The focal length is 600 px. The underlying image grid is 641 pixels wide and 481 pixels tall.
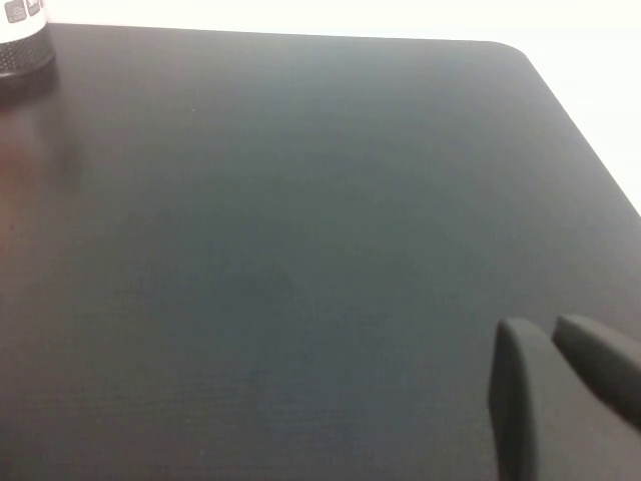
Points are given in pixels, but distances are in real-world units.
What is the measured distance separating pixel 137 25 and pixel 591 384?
0.567 meters

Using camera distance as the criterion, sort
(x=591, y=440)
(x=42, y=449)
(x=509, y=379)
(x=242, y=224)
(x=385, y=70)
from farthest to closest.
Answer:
1. (x=385, y=70)
2. (x=242, y=224)
3. (x=42, y=449)
4. (x=509, y=379)
5. (x=591, y=440)

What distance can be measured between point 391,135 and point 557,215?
13.0 cm

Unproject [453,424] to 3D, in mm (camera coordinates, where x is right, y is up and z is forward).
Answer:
(62, -78, 267)

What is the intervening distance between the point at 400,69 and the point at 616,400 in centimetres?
48.8

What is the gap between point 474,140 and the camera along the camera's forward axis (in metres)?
0.456

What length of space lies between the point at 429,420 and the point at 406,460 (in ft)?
0.076

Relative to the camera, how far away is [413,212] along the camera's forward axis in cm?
37.8

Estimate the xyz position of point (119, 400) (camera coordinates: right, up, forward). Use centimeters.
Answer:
(-8.2, -6.6, 26.0)

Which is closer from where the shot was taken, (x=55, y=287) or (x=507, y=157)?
(x=55, y=287)

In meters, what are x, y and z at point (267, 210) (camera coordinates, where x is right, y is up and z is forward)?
(-0.027, 0.022, 0.366)

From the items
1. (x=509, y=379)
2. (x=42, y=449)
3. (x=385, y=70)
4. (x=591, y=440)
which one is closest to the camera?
(x=591, y=440)

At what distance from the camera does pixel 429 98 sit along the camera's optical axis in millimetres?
501

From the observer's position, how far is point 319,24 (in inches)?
23.22

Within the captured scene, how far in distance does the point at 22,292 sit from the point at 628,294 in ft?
1.067

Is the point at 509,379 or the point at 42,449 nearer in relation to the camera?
the point at 509,379

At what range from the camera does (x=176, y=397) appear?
0.864ft

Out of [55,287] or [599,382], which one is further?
[55,287]

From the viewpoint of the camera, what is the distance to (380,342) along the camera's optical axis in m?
0.297

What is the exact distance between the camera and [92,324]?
288 mm

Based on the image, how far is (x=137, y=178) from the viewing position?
37.6cm

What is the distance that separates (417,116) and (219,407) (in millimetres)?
301

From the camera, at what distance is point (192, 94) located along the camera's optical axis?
1.527ft
